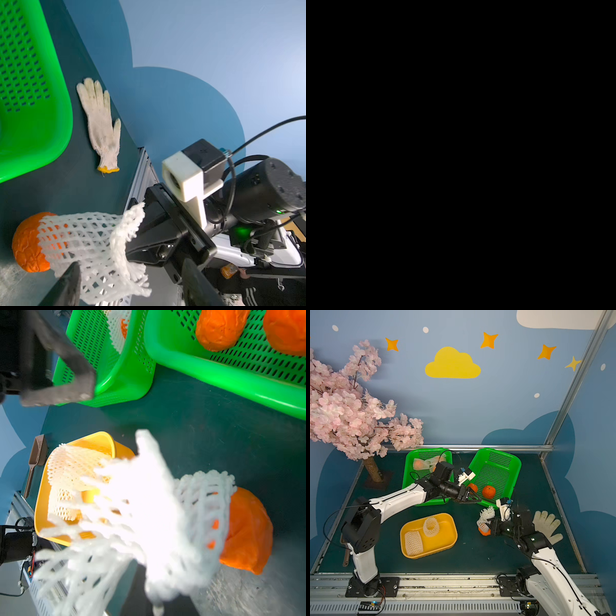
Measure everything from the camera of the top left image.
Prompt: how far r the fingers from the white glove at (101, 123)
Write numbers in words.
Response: Three hundred forty-five millimetres.

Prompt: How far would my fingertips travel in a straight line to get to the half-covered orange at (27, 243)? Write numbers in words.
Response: One hundred fifty-eight millimetres.

